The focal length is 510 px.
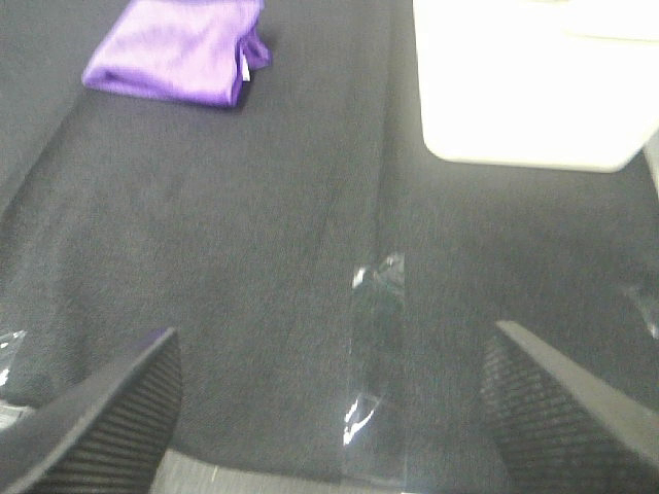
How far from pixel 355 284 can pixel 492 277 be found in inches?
4.74

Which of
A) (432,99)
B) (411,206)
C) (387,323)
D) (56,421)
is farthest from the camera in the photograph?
(432,99)

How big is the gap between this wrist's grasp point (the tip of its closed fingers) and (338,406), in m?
0.283

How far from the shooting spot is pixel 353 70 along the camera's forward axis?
1.983ft

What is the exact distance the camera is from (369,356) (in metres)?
0.407

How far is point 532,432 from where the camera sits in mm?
98

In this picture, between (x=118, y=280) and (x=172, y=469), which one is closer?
(x=172, y=469)

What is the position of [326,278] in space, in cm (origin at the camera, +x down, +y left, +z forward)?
(4.3, 0.2, 44.5)

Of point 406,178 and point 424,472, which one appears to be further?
point 406,178

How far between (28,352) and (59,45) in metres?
0.379

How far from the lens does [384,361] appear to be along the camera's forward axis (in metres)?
0.405

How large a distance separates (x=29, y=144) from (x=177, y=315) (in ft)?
0.834

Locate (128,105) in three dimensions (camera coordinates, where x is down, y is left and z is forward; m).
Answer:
(-0.133, 0.216, 0.556)

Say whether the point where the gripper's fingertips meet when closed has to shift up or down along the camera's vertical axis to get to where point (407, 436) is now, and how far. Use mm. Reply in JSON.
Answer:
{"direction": "down", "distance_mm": 119}

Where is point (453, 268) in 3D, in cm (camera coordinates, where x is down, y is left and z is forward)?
(3.4, -10.9, 45.5)

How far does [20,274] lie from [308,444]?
277mm

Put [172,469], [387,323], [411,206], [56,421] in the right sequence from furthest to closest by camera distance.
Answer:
[411,206] → [387,323] → [172,469] → [56,421]

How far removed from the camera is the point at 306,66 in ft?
1.984

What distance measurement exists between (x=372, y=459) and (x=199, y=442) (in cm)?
12.3

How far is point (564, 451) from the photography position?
86 millimetres

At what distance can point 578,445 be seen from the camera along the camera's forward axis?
3.20 inches

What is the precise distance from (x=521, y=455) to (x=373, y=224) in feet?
1.243

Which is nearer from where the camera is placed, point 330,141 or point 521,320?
point 521,320

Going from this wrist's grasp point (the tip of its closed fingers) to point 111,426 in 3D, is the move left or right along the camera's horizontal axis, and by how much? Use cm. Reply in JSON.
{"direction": "left", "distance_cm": 3.6}

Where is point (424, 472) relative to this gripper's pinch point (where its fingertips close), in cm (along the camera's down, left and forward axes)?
(13.9, -6.6, 24.2)

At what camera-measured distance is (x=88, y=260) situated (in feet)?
1.460

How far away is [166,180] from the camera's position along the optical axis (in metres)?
0.500
